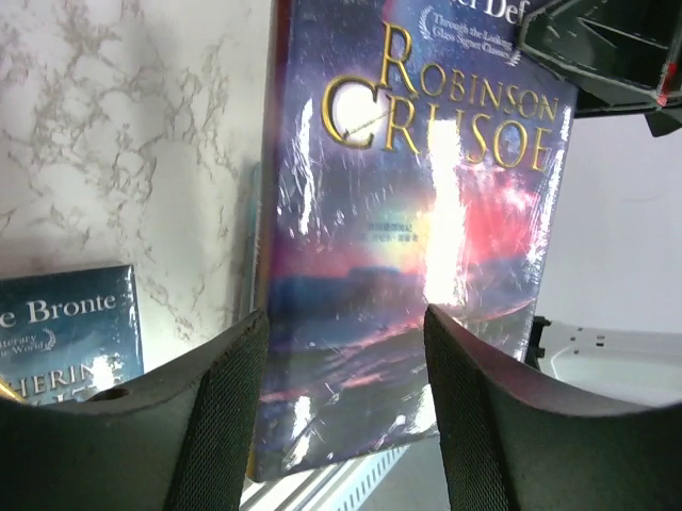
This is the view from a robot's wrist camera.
To grasp the dark blue book @ (69, 325), the jaws have to slide left.
